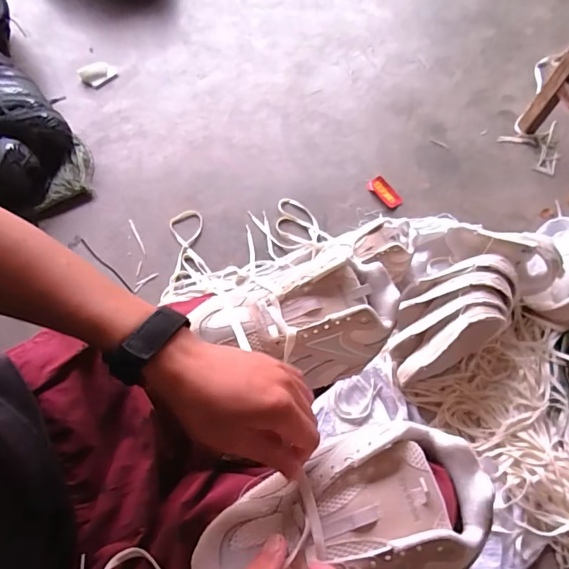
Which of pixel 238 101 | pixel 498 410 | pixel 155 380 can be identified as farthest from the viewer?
pixel 238 101

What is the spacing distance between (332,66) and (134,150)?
60.1cm

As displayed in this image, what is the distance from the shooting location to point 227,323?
17.47 inches

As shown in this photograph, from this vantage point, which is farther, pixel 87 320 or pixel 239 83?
pixel 239 83

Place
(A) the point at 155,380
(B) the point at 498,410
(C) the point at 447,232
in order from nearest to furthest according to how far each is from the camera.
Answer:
1. (A) the point at 155,380
2. (B) the point at 498,410
3. (C) the point at 447,232

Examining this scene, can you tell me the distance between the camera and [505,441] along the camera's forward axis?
842mm

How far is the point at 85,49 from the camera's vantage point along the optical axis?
46.34 inches

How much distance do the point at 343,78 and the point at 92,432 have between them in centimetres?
115.8

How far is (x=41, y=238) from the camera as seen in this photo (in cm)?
33.8

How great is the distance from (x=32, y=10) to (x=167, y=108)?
47.0 cm

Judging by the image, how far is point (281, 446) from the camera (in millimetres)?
343

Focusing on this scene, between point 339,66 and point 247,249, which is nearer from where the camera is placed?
point 247,249

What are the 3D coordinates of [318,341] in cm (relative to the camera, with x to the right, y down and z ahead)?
(3.4, 5.8, 45.3)

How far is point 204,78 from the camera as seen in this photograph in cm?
119.7

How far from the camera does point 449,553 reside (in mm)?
315

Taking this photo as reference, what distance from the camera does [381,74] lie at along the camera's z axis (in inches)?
49.69

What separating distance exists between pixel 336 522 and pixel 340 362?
0.170 m

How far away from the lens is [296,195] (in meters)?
1.075

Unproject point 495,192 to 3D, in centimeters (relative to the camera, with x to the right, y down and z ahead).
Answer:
(53.2, -23.1, 111.9)

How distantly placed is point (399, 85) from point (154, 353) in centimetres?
118.8

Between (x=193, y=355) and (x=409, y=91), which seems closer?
(x=193, y=355)

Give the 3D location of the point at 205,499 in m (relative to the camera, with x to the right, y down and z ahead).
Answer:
(-0.072, 0.194, 0.399)

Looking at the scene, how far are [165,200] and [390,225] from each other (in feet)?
1.697
